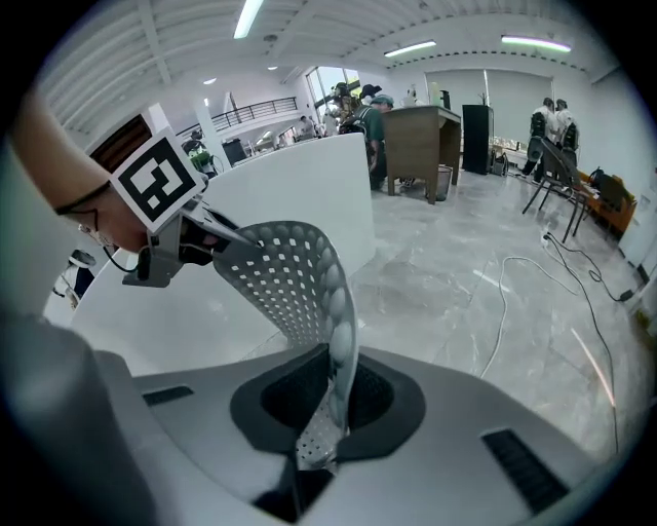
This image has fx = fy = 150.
In this image, which is closer: the spot at (240, 204) or the spot at (419, 328)?

spot at (240, 204)

Ranking the spot at (333, 161) and the spot at (453, 149) by distance from the camera, which comes out farther?

spot at (453, 149)

Please compare the spot at (441, 211) and the spot at (199, 286) and say which is nearer to the camera.

spot at (199, 286)

Looking at this photo, what's the depth of the spot at (217, 333)? Report lengths in inches. Just the number.

17.5

What is the direct line distance between the spot at (453, 149) and the spot at (441, 211)? Report lengths in inches. Just the number.

36.7

